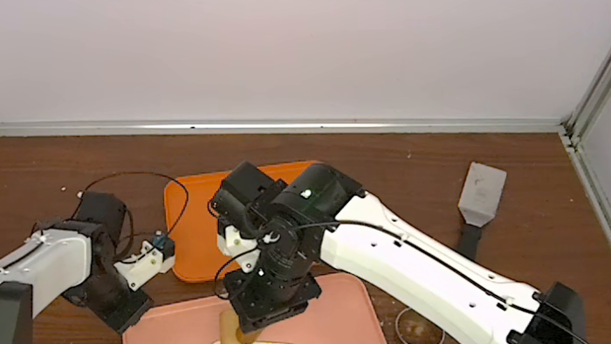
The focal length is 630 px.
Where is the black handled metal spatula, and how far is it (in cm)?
(478, 202), 112.4 cm
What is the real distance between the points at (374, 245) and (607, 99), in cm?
87.2
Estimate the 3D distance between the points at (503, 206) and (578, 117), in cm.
28.3
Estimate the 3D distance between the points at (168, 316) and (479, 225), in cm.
54.2
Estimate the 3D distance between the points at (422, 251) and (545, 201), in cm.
69.8
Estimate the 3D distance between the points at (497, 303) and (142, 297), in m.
0.51
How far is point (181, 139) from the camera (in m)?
1.25
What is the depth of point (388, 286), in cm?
56.0
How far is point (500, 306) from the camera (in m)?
0.51
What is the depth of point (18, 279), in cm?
53.9
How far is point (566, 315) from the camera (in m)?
0.50
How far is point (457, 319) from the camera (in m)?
0.52
